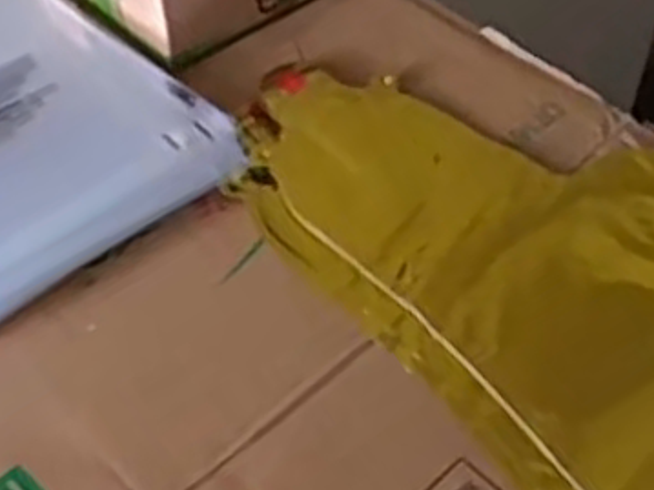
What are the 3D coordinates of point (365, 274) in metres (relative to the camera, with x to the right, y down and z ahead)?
(0.020, 0.015, 0.608)

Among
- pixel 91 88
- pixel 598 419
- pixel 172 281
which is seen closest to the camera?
pixel 598 419

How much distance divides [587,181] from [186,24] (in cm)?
25.1

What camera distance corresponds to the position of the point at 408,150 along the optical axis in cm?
65.3

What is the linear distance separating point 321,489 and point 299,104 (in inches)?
9.57

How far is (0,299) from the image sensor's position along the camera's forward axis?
58.6 cm

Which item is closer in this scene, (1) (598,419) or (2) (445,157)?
(1) (598,419)

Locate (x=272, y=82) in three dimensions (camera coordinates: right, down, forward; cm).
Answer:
(-3.1, -9.4, 68.3)

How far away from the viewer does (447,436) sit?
1.788 ft

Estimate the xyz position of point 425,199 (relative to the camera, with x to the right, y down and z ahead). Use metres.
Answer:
(0.054, -0.025, 0.630)

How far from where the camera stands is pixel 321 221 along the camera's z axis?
63.2 centimetres

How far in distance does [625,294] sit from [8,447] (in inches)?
12.40

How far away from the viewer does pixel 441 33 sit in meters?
0.728

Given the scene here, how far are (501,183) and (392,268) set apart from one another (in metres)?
0.081

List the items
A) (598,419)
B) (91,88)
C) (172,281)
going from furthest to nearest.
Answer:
(91,88) → (172,281) → (598,419)

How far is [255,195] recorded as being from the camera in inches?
25.47

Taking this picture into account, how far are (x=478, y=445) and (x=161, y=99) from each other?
271mm

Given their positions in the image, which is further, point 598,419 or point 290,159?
point 290,159

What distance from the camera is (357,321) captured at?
1.936 feet

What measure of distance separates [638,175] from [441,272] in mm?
137

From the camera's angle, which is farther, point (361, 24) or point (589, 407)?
point (361, 24)

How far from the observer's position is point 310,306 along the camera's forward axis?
597 mm

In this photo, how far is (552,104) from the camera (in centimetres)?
69.1
